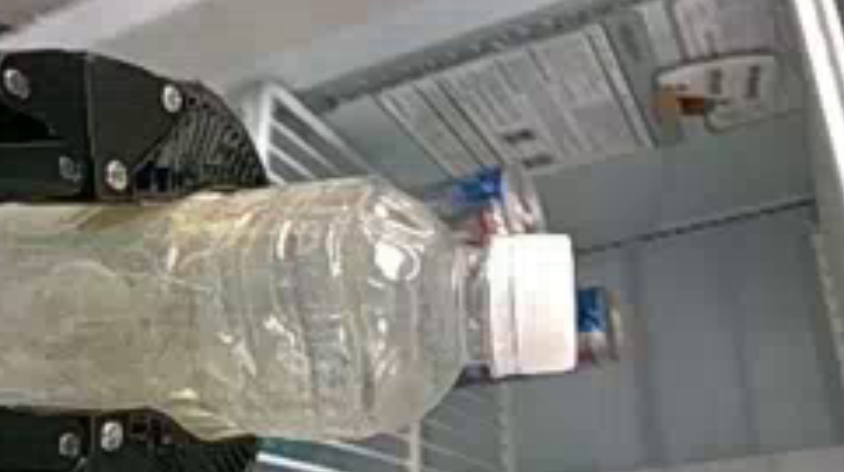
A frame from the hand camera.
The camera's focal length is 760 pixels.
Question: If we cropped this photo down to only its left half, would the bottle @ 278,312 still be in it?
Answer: yes

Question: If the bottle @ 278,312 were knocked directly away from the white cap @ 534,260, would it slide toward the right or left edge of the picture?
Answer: left

